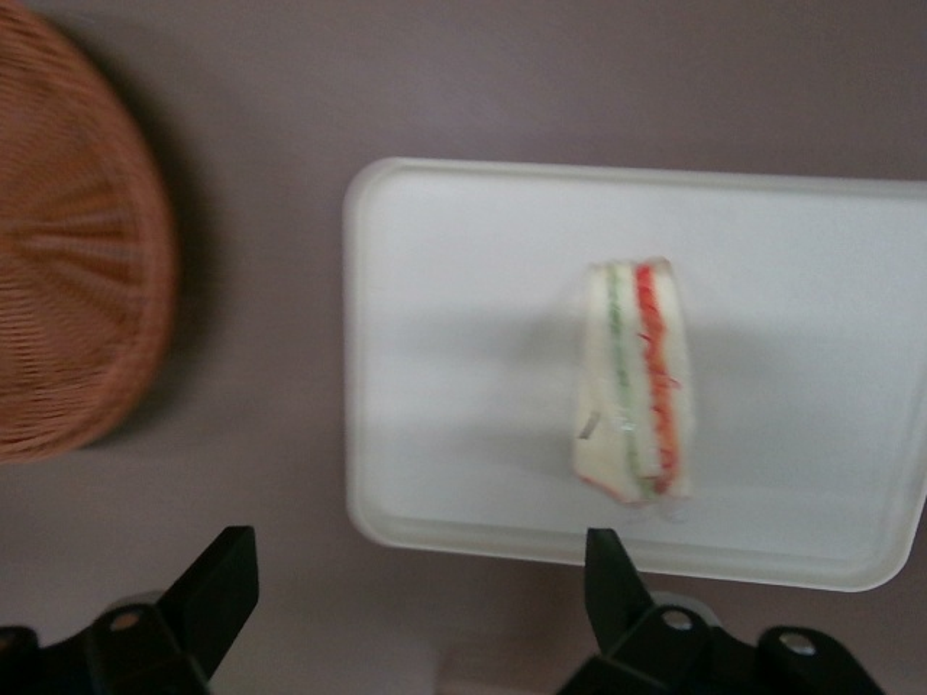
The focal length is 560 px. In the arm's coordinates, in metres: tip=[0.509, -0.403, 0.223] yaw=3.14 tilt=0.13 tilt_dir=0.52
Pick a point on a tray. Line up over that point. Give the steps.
Tray: pixel (464, 364)
Going straight down, the gripper lands at: (482, 359)
Offset right in the picture ≈ -0.013 m
Offset up in the picture ≈ -0.003 m
Picture right, in the arm's axes = (cos(yaw), sin(yaw)) = (cos(3.14), sin(3.14)) = (-1.000, 0.002)
Picture up, in the arm's axes = (-sin(yaw), cos(yaw)) = (-0.002, -1.000)
Move = offset right × picture right + offset up × picture up = -0.013 × (-1.000, 0.002) + (-0.003) × (-0.002, -1.000) = (0.013, 0.003) m
Target = tip + move = (0.509, -0.403) + (0.013, 0.003) = (0.522, -0.400) m
Length of the move = √(0.013² + 0.003²) = 0.013 m
Lined up before moving (within 0.02 m)? 0.013 < 0.02, so yes
